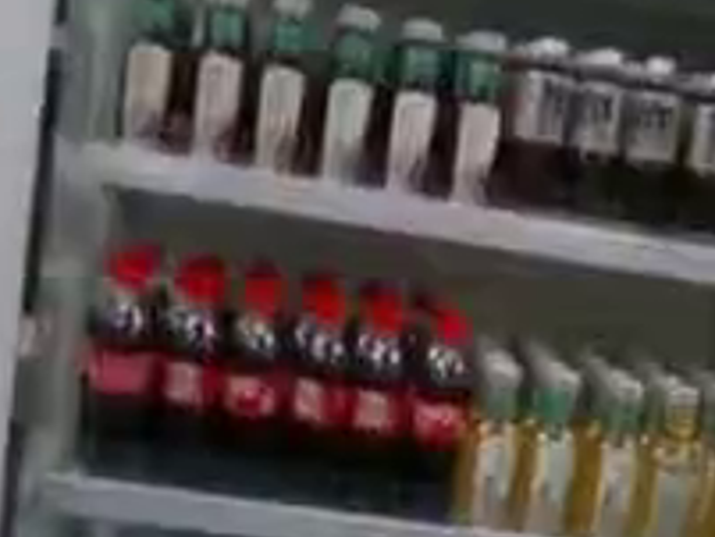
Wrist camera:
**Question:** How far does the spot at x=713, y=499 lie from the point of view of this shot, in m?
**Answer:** 1.34

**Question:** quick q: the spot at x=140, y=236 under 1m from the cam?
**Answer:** No

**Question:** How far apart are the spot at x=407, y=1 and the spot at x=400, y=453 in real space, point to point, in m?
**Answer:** 0.62

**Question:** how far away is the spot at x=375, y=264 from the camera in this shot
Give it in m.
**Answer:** 1.61

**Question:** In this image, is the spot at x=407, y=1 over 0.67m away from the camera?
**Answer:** Yes

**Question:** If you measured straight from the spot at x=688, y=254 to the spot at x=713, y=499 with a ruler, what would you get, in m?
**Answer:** 0.29

